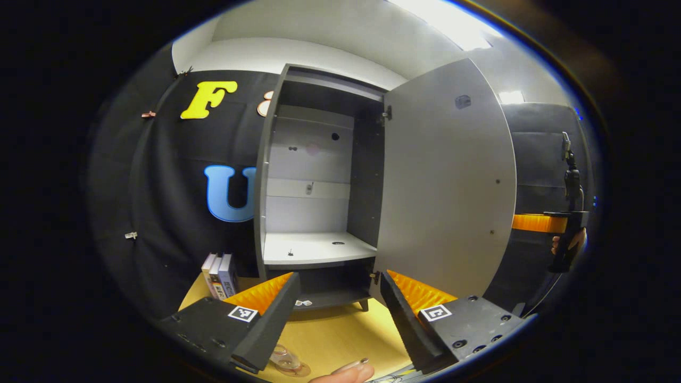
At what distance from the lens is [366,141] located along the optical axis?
641mm

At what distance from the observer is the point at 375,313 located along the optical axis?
0.522 m

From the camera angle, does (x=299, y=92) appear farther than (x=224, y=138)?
No

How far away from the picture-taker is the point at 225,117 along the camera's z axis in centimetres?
64.9

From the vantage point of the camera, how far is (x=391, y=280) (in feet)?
0.390

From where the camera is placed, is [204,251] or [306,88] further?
[204,251]

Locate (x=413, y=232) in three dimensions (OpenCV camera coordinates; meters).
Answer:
(0.187, 0.108, 0.387)

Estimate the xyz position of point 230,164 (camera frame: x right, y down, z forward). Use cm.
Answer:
(-52.1, -16.2, 68.9)

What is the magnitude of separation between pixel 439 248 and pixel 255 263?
834 millimetres

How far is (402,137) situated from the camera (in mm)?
443

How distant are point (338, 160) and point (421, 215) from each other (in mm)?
486

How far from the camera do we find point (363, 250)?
0.516m

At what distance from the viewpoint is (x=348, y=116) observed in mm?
762

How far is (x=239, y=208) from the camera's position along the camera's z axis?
0.717 metres

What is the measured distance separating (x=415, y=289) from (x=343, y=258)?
0.383 m

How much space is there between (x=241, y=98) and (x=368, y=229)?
0.974m

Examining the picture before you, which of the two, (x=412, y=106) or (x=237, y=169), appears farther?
(x=237, y=169)
